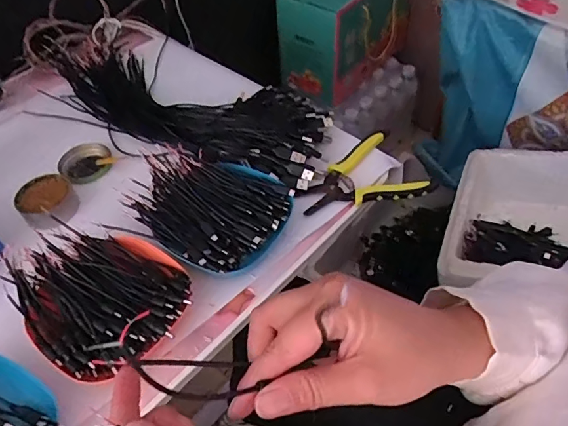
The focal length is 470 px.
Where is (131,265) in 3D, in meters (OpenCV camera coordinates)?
(-0.155, 0.054, 0.471)

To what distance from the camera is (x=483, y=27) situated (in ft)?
2.592

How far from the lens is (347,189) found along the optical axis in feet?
1.805

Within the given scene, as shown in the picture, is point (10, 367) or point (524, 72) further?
point (524, 72)

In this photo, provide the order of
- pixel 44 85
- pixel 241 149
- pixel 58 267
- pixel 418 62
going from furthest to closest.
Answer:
1. pixel 418 62
2. pixel 44 85
3. pixel 241 149
4. pixel 58 267

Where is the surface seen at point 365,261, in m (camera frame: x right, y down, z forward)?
(0.163, 0.098, 0.937)

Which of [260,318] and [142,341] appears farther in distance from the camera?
[142,341]

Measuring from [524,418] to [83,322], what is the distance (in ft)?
1.175

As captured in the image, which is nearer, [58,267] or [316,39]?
[58,267]

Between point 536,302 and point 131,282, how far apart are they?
1.148ft

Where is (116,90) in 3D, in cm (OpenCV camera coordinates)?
(-25.1, -18.4, 69.5)

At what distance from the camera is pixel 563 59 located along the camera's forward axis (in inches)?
29.11

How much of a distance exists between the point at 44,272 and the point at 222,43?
95.0 cm

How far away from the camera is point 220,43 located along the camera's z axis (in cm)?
124.7

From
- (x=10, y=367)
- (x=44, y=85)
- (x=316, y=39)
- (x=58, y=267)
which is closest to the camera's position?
(x=10, y=367)

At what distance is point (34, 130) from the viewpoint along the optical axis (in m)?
0.660

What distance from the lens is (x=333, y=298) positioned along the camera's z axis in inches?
9.89

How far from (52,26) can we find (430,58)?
894mm

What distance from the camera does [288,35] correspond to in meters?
1.037

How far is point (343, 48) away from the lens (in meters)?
1.024

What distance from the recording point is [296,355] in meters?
0.249

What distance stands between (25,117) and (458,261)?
2.146 feet

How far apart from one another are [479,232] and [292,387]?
552 mm
